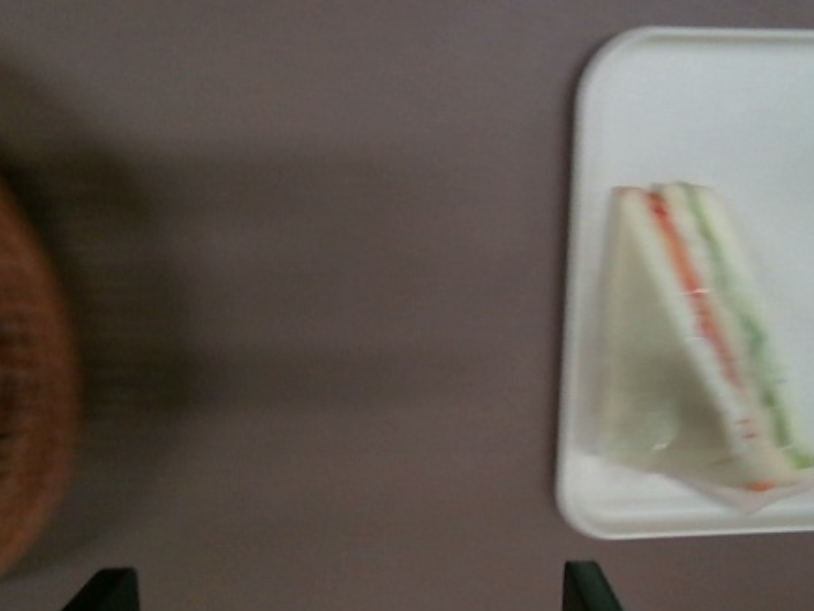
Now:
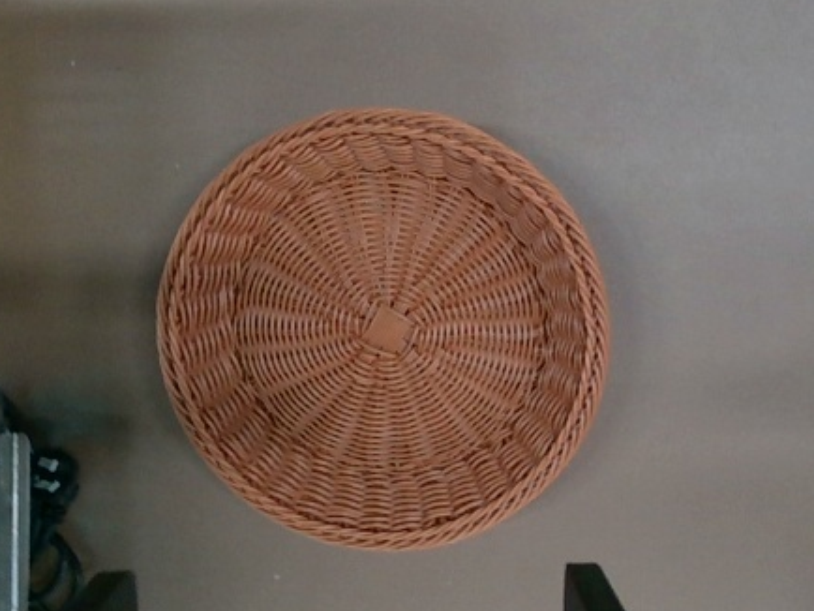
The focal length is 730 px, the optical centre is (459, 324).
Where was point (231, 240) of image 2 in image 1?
out of view
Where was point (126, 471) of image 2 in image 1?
out of view
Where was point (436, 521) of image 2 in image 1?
out of view
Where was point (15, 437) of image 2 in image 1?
out of view
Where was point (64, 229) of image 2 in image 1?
out of view
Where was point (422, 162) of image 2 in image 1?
out of view
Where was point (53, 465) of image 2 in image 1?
out of view
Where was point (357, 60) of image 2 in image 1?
out of view
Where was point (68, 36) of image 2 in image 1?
out of view
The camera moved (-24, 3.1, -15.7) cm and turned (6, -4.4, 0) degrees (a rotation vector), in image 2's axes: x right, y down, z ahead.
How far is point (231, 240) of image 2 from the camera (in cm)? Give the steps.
In image 1: out of view, so can't triangulate
Estimated depth ≈ 48.3 cm
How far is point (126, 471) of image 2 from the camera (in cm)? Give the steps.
In image 1: out of view, so can't triangulate
Estimated depth ≈ 55.2 cm
